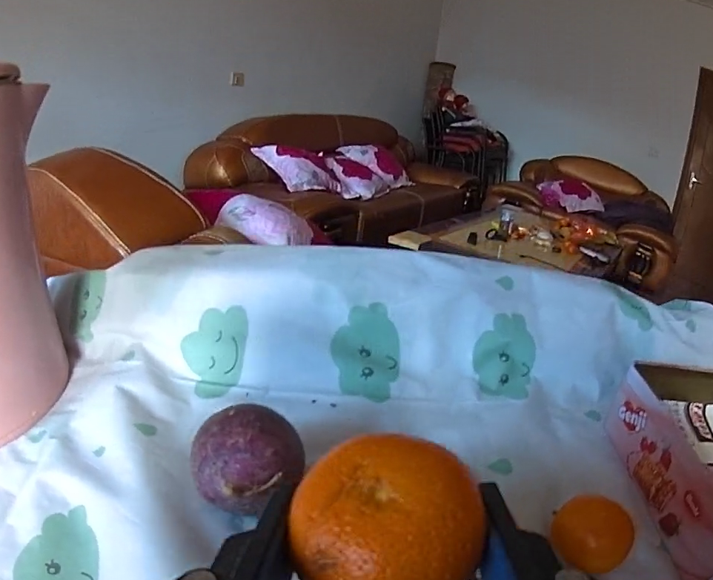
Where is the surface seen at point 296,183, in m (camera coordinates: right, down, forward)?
(-0.311, -0.556, 2.295)

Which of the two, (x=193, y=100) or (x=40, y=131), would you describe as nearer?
(x=40, y=131)

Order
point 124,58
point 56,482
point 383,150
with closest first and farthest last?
point 56,482 → point 124,58 → point 383,150

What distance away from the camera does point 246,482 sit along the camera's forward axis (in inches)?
6.34

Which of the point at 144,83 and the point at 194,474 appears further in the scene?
the point at 144,83

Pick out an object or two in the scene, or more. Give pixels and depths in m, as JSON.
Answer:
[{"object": "bench", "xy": [436, 348], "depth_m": 0.289}]

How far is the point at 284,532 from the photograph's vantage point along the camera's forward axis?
87mm

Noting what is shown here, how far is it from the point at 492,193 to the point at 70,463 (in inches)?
141.88

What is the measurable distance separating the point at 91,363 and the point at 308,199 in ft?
6.384

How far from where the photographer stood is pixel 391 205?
2.612 metres

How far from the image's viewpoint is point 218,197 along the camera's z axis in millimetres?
1366

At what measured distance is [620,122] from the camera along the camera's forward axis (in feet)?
11.633

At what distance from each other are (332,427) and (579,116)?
4457 millimetres

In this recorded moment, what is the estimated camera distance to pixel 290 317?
0.289 metres

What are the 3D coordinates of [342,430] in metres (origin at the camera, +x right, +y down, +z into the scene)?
(-0.008, 0.077, 0.241)

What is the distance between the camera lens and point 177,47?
84.56 inches

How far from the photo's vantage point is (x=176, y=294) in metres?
0.290

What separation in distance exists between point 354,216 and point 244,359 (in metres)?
2.078
